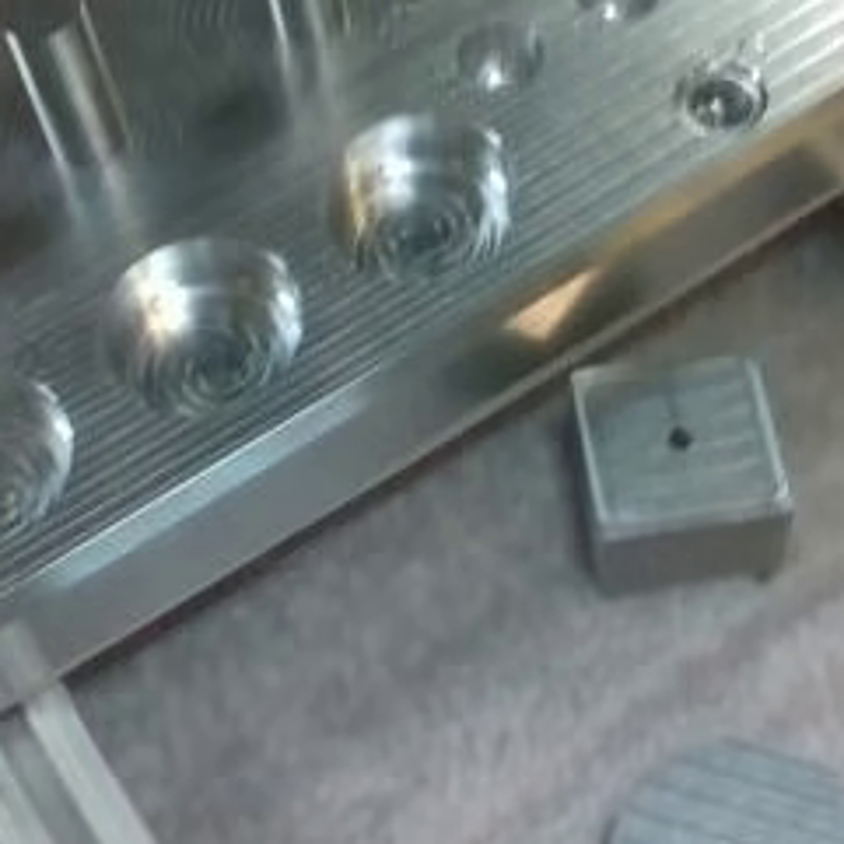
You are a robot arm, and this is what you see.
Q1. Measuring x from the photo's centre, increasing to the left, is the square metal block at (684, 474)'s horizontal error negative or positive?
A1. negative

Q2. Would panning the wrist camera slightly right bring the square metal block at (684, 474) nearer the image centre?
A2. yes

